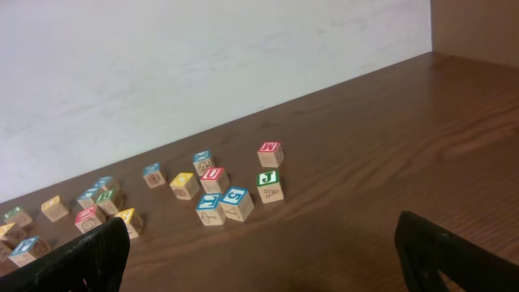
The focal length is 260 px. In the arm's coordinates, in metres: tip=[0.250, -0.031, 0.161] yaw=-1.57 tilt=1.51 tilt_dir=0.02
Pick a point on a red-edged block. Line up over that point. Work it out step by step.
Red-edged block: pixel (215, 178)
Where the gripper would land: below the image
Offset right in the image ~ -0.106 m
Offset up in the image ~ 0.253 m
Image right, in the arm's axes = (cos(yaw), sin(yaw)) = (cos(-1.57), sin(-1.57)) = (0.001, -1.000)
Image up, in the arm's axes = (-sin(yaw), cos(yaw)) = (1.000, 0.001)
Move = offset right * image right + offset up * image up = -0.106 * (0.001, -1.000) + 0.253 * (1.000, 0.001) = (0.253, 0.106) m
Target = tip + move = (0.250, -0.031) + (0.253, 0.106) = (0.503, 0.075) m
Length of the move = sqrt(0.253**2 + 0.106**2) = 0.274 m
Lined up to begin with (within 0.02 m)? 0.274 >= 0.02, so no
